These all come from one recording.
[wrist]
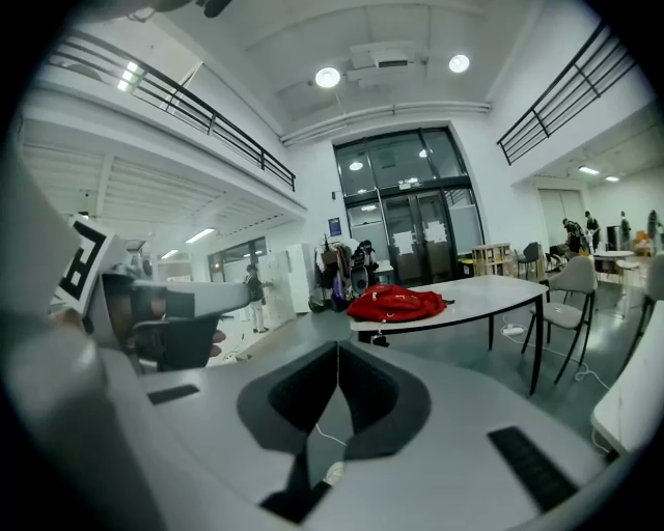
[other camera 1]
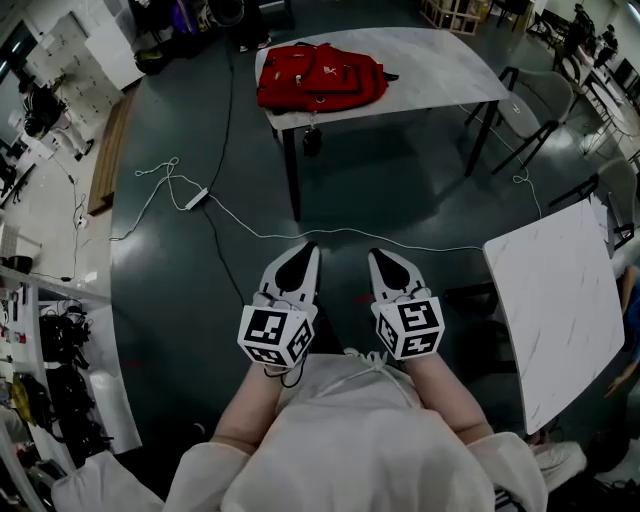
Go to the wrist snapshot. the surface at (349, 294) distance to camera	3.46 metres
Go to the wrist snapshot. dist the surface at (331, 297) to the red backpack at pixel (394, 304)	2.72 metres
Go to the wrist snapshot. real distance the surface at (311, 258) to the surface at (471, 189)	4.73 metres
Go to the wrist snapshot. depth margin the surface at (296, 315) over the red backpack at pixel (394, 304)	3.01 metres
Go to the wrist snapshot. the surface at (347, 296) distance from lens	3.44 metres
